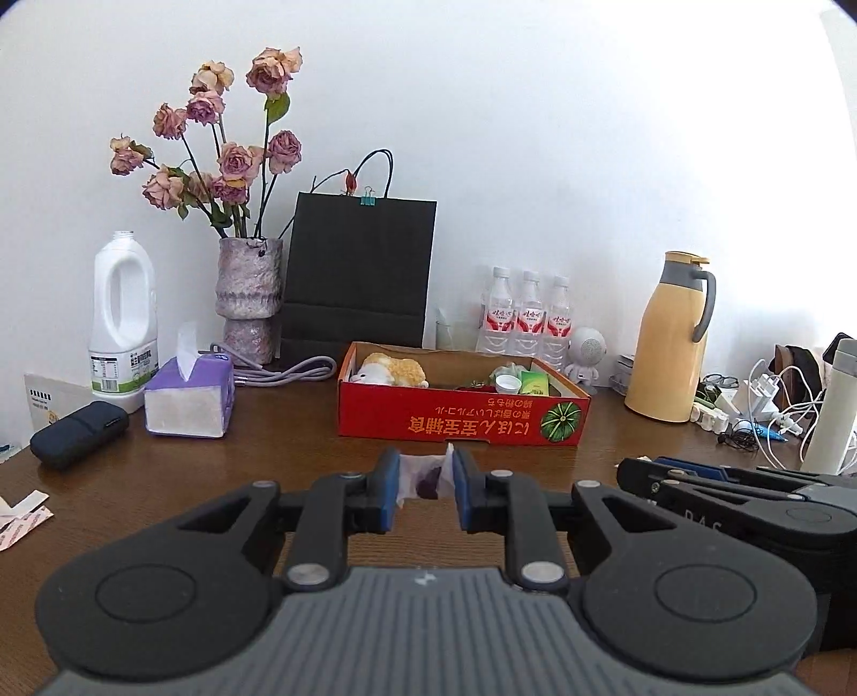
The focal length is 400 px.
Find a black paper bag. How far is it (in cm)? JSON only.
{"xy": [356, 279], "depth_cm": 67.0}
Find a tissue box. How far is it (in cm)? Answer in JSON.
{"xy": [190, 396], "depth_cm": 39.1}
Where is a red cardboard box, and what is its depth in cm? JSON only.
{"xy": [461, 426], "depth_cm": 48.7}
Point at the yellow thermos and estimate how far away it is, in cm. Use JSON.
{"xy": [673, 338], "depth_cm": 61.4}
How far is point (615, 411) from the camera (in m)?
0.678
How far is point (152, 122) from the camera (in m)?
0.650
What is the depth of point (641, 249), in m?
0.785
